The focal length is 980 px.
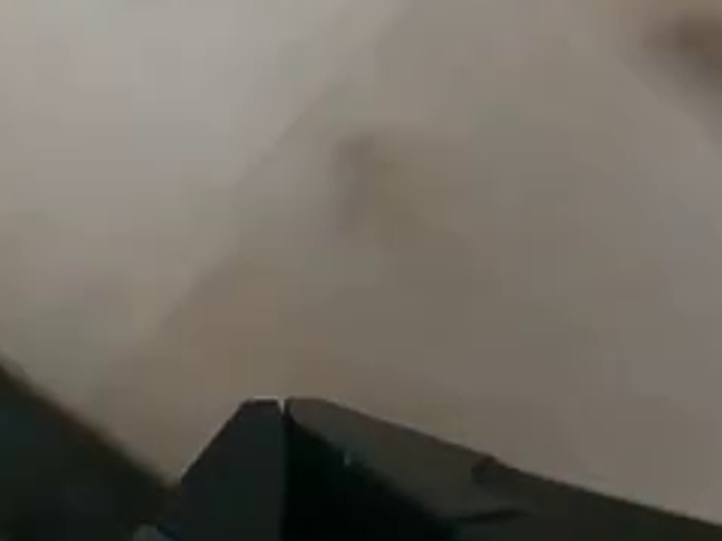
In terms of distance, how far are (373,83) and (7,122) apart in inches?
1.79

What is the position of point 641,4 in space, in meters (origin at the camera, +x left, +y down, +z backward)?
(-0.028, -0.027, -0.105)

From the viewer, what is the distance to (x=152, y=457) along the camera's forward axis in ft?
0.405

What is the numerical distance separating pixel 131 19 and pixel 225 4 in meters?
0.012

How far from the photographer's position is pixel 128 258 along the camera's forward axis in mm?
118

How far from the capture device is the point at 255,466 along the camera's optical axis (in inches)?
3.29

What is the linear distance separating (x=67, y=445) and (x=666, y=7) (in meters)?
0.083

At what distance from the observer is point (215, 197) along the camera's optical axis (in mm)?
115

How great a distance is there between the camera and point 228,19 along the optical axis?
0.364 feet

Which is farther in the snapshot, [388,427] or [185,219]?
[185,219]

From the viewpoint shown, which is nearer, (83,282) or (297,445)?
(297,445)

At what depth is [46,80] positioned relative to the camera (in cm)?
11.5

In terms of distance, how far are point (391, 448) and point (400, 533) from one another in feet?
0.042

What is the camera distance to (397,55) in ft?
0.358

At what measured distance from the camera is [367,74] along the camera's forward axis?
0.361ft

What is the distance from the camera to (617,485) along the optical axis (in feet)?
0.381

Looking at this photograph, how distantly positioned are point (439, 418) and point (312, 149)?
0.113 ft

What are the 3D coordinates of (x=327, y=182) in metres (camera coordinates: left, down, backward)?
(0.004, -0.010, -0.113)

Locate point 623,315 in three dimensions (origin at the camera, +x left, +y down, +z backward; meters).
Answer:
(-0.027, 0.005, -0.112)

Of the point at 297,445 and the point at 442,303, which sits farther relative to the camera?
the point at 442,303
